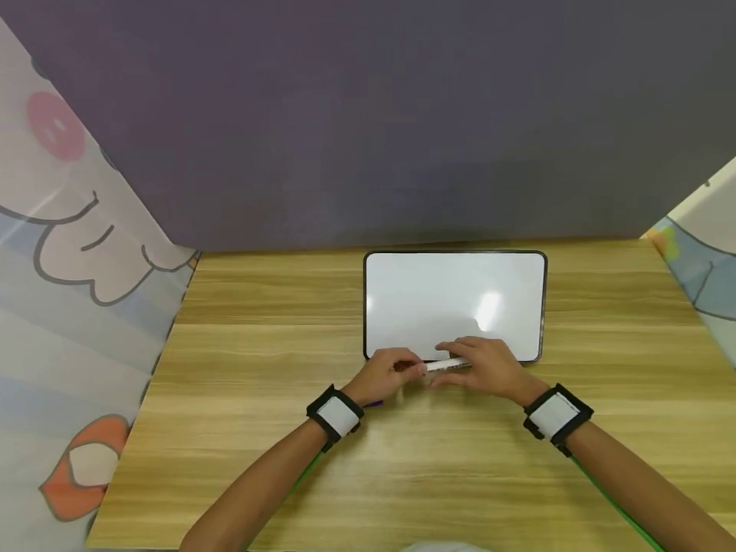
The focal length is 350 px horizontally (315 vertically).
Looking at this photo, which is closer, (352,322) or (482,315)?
(482,315)

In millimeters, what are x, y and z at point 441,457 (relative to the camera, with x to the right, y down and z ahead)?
(111, 301, 516)

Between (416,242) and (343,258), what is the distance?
0.170 m

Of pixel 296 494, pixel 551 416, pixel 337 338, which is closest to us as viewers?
pixel 551 416

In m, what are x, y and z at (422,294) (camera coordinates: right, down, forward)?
(0.089, 0.034, 0.561)

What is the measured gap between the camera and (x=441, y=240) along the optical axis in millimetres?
794

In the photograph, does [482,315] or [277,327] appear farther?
[277,327]

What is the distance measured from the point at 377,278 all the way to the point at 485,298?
0.178 m

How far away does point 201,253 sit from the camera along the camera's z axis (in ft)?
2.492

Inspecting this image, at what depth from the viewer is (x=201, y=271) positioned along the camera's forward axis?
2.371 ft

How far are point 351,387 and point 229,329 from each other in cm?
29.2

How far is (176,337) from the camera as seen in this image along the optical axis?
0.635 metres

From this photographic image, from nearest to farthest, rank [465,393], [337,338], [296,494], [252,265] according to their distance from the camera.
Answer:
[296,494] → [465,393] → [337,338] → [252,265]

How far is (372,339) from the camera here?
22.98 inches

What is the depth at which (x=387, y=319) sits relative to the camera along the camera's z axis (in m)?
0.575

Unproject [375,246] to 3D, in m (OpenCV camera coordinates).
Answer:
(0.017, -0.073, 0.783)

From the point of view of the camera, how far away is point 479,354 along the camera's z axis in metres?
0.478

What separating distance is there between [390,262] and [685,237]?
1.951ft

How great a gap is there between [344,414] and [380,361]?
0.092m

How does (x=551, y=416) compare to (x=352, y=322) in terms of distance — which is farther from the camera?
(x=352, y=322)

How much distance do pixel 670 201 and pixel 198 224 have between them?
46.01 inches

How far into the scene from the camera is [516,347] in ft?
1.868

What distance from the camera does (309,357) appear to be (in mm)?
614
